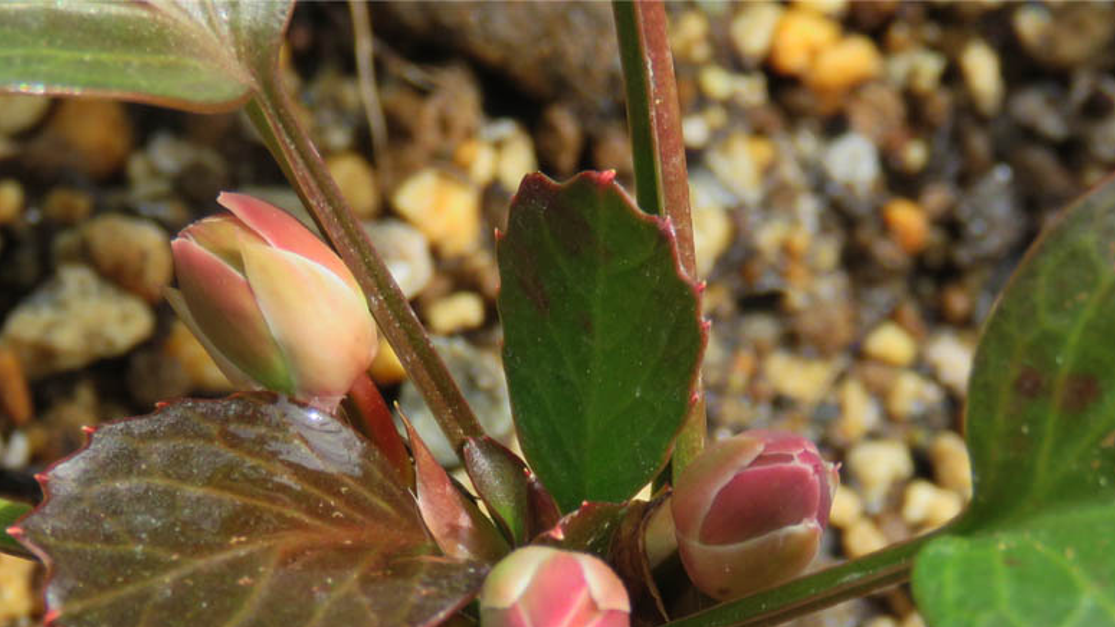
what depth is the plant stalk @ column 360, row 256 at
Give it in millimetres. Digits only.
84

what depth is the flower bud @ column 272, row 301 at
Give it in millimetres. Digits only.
80

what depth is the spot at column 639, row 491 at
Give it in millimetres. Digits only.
84

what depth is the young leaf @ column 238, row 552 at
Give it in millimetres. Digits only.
76

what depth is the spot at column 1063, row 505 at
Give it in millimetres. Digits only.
75

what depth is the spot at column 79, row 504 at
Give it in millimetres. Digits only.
76

